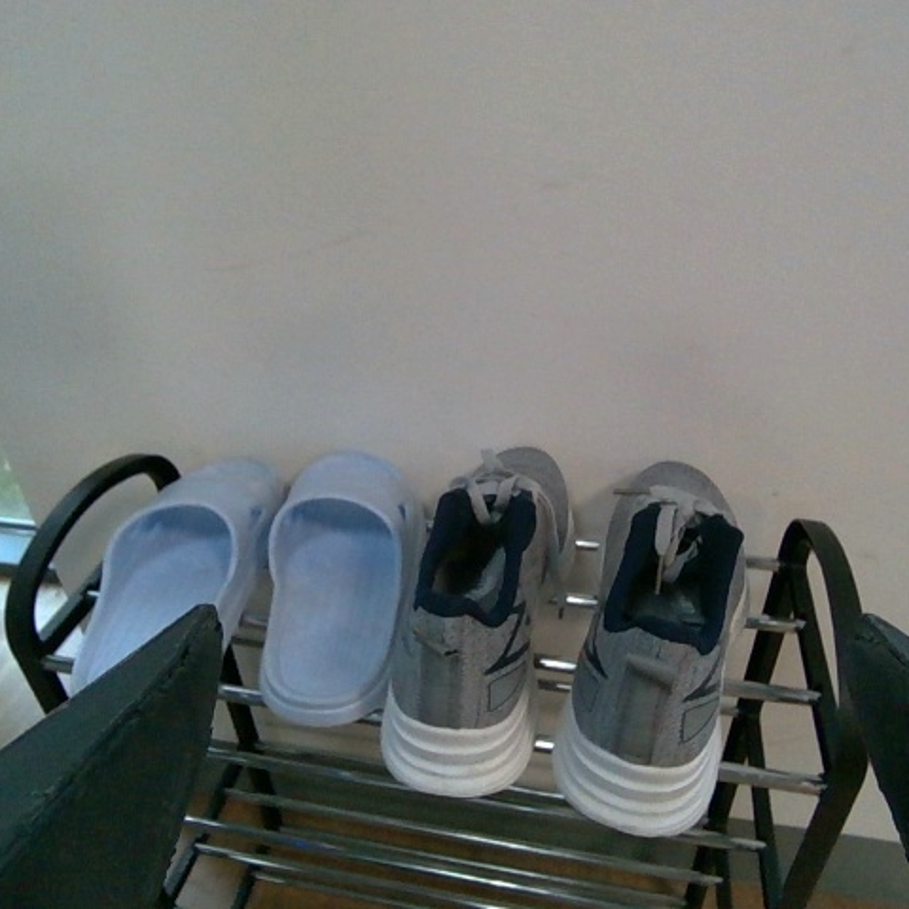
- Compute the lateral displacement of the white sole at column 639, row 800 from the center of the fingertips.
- right by 7.2 cm
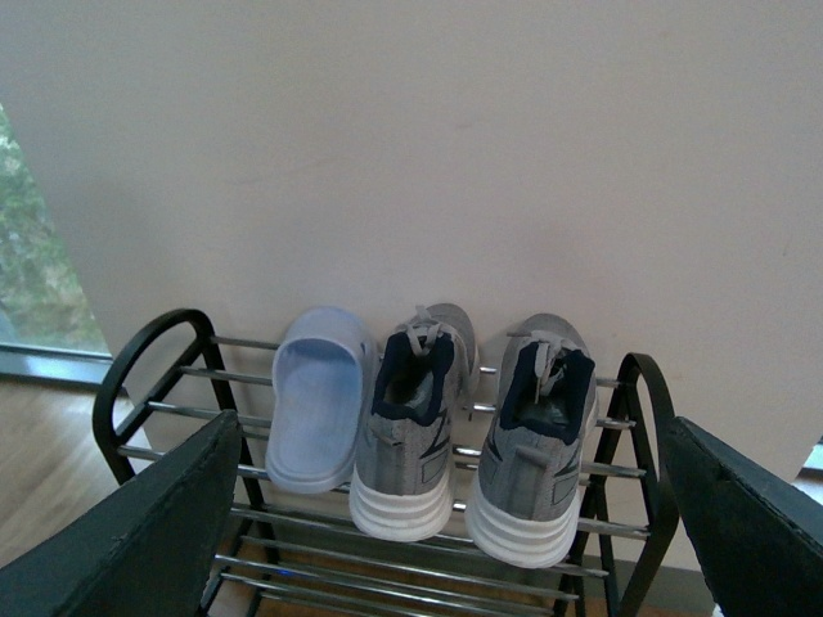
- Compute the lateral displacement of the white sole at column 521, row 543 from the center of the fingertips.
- right by 7.0 cm
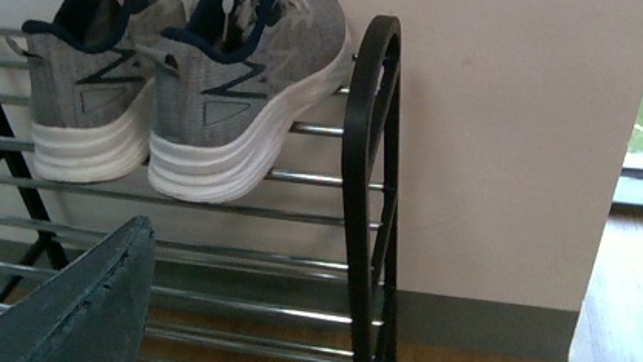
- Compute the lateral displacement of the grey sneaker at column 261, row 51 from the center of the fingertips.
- left by 7.6 cm
